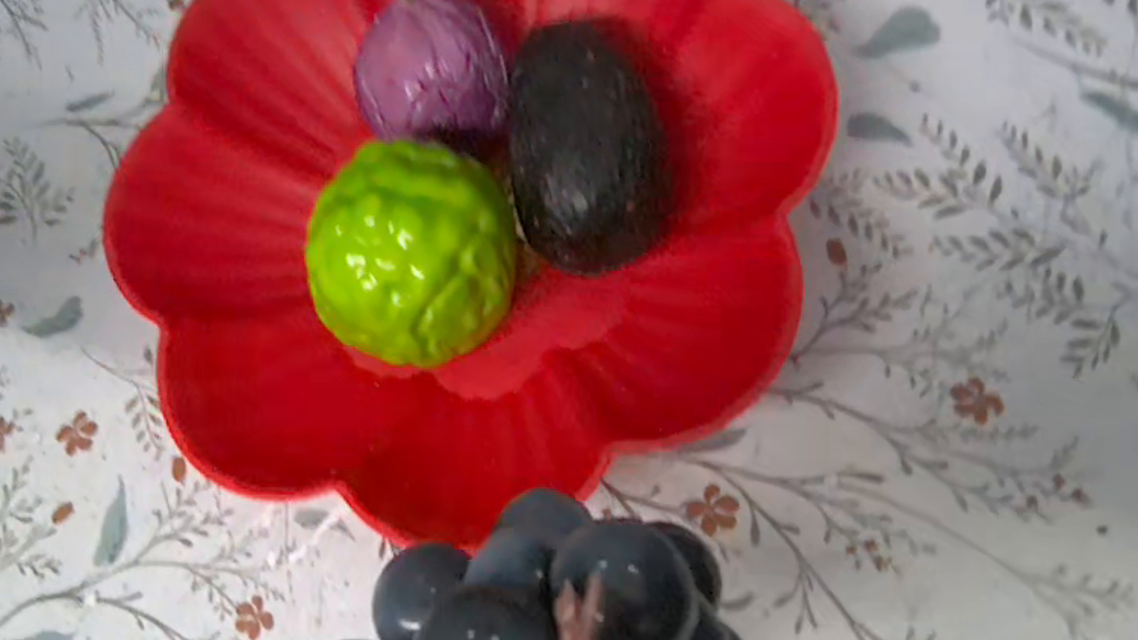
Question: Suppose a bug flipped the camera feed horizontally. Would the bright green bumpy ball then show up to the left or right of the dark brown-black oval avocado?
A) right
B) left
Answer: A

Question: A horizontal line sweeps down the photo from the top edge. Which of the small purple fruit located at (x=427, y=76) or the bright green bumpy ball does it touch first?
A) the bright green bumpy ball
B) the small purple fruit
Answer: B

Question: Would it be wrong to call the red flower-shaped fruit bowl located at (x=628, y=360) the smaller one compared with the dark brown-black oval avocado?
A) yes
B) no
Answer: A

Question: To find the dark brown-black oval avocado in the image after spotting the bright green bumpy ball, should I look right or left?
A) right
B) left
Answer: A

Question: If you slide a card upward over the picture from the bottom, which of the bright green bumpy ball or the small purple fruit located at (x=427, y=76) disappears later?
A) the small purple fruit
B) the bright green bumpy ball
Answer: A

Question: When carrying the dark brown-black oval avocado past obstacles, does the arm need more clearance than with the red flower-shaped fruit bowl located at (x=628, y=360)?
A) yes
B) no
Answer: B

